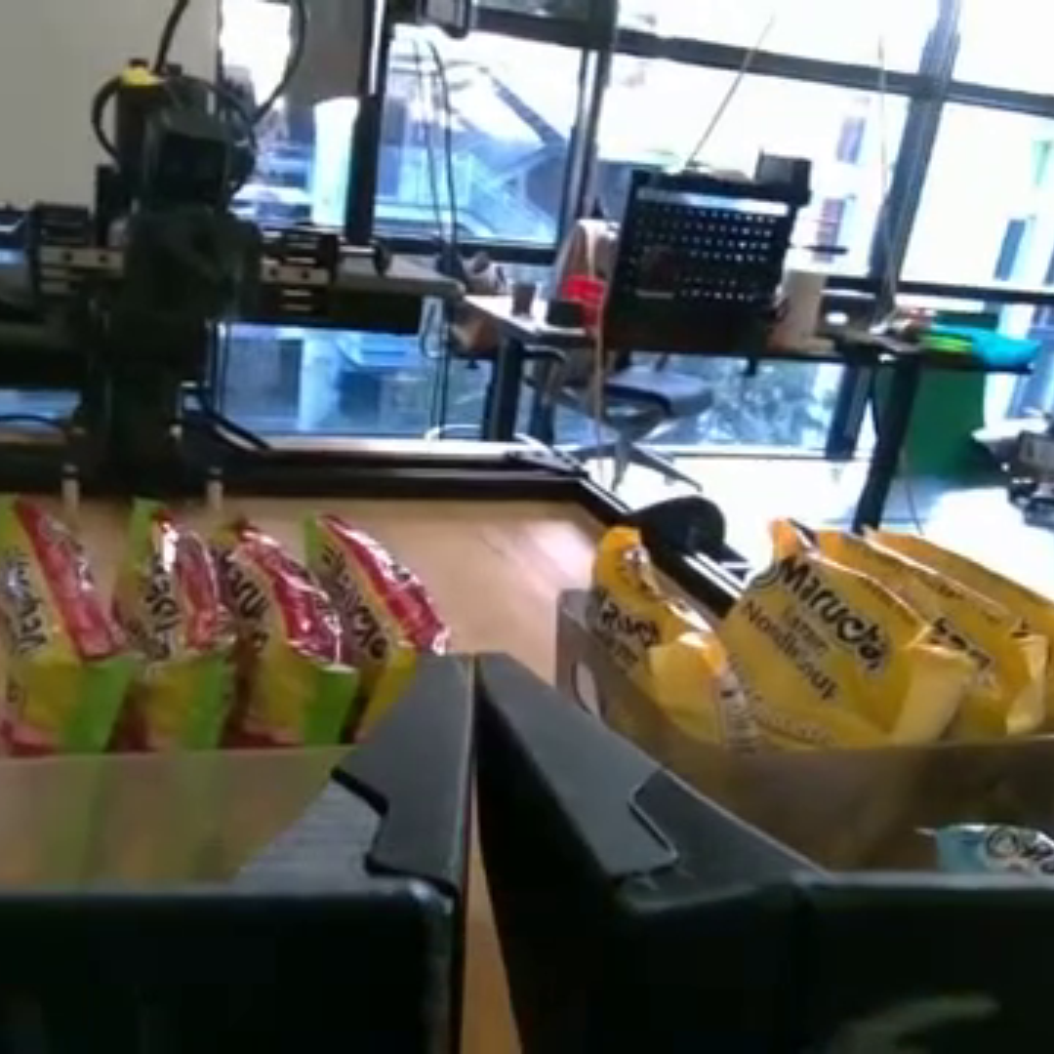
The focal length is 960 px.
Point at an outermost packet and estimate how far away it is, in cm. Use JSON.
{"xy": [657, 639], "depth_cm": 35.0}
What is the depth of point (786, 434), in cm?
419.7
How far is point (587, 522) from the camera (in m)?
0.774
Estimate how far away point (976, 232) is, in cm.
404.2
